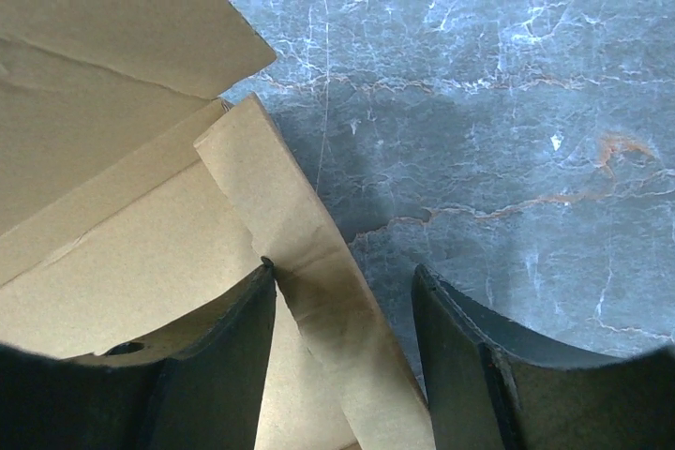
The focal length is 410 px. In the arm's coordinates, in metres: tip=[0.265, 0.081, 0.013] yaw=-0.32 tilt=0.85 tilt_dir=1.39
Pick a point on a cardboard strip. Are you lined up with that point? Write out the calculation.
Cardboard strip: pixel (345, 332)
Spot straight below the gripper: (343, 271)
Offset right in the picture: about 0.003 m
Offset up in the picture: about -0.018 m
Picture right, in the arm's axes = (cos(yaw), sin(yaw)) = (cos(-0.32), sin(-0.32)) = (0.949, -0.315)
Picture up, in the arm's axes = (-sin(yaw), cos(yaw)) = (0.315, 0.949)
Move = offset right * picture right + offset up * picture up = 0.003 * (0.949, -0.315) + (-0.018) * (0.315, 0.949) = (-0.003, -0.018) m
Target = tip + move = (0.265, 0.081) + (-0.003, -0.018) = (0.262, 0.063) m
Distance to move = sqrt((-0.003)^2 + (-0.018)^2) = 0.018 m
Lined up (within 0.02 m)? 0.018 < 0.02, so yes
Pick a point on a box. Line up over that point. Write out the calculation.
Box: pixel (132, 187)
Spot straight below the gripper: (343, 271)
Offset right in the picture: about -0.081 m
Offset up in the picture: about 0.031 m
Picture right, in the arm's axes = (cos(yaw), sin(yaw)) = (cos(-0.32), sin(-0.32)) = (0.949, -0.315)
Picture up, in the arm's axes = (-sin(yaw), cos(yaw)) = (0.315, 0.949)
Move = offset right * picture right + offset up * picture up = -0.081 * (0.949, -0.315) + 0.031 * (0.315, 0.949) = (-0.067, 0.055) m
Target = tip + move = (0.265, 0.081) + (-0.067, 0.055) = (0.198, 0.136) m
Distance to move = sqrt((-0.067)^2 + 0.055^2) = 0.087 m
Lined up before the move (within 0.02 m)? 0.087 >= 0.02, so no
